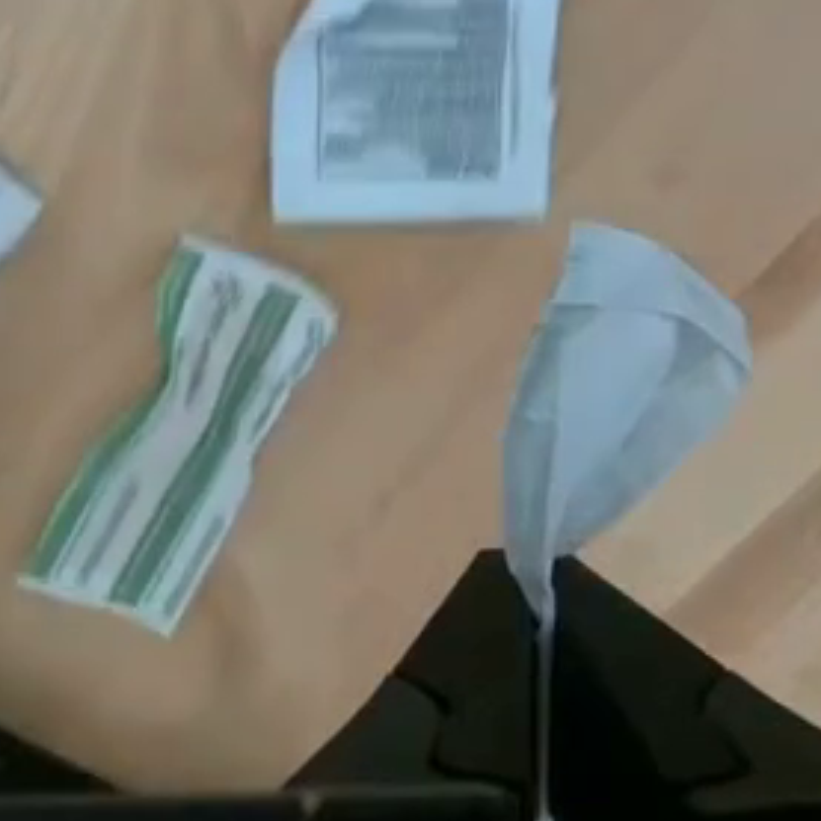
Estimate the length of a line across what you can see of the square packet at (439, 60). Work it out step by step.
Physical size ≈ 4.8 cm
Edges: (284, 56), (553, 63)
Size in pixels = sqrt((553 - 284)^2 + (63 - 56)^2) = 269 px
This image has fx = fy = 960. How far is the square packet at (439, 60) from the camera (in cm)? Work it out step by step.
Depth = focal length * physical size / size in pixels = 960 * 4.8 / 269 = 17.1 cm
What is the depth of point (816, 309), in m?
0.200
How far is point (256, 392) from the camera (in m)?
0.191
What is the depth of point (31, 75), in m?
0.163
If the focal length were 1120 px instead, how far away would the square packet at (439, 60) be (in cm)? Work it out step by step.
Depth = focal length * physical size / size in pixels = 1120 * 4.8 / 269 = 20.0 cm
